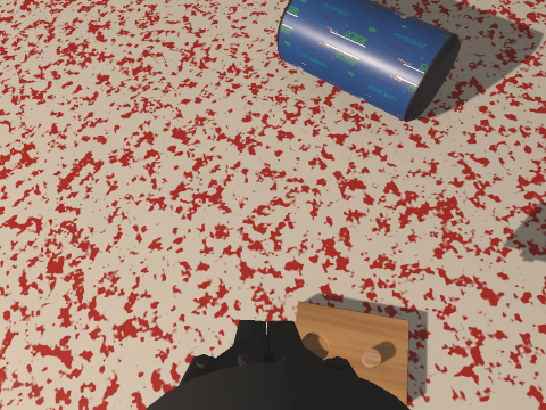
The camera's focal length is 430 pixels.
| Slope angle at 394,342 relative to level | 0° |
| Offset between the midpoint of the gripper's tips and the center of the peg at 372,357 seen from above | 6 cm |
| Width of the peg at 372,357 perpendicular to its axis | 1 cm |
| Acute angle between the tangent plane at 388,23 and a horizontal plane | 2° |
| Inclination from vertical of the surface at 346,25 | 63° |
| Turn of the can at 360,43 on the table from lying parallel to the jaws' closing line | 39° |
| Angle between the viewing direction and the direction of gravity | 28° |
